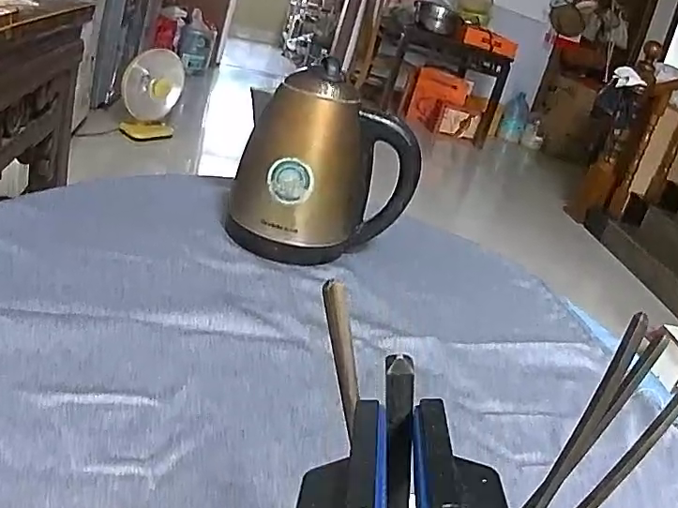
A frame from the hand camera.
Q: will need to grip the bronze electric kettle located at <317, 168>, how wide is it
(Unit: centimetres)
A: 20.6 centimetres
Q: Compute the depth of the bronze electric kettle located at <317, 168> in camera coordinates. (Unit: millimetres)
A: 626 millimetres
